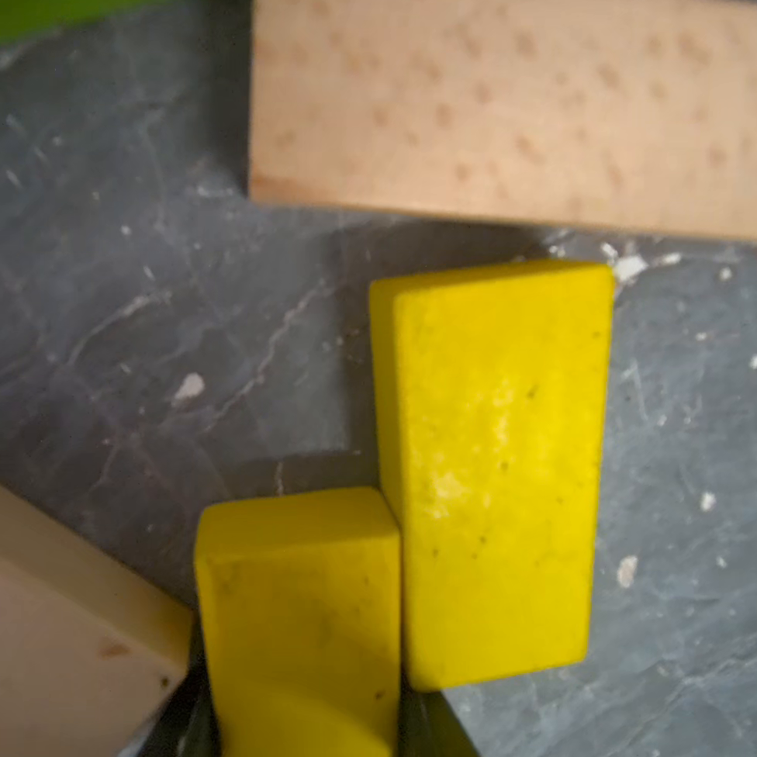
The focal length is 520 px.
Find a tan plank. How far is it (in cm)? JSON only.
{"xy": [460, 87], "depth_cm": 5.7}
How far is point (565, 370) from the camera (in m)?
0.070
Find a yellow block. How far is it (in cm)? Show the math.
Pixel: (491, 339)
Endpoints: (490, 267), (515, 674)
Size in the image = sqrt((515 - 490)^2 + (674 - 267)^2) = 408 px
Actual size ≈ 5.8 cm
Depth = focal length * actual size / size in the image = 520 * 5.8 / 408 = 7.4 cm
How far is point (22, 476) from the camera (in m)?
0.077
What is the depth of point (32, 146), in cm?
6.5
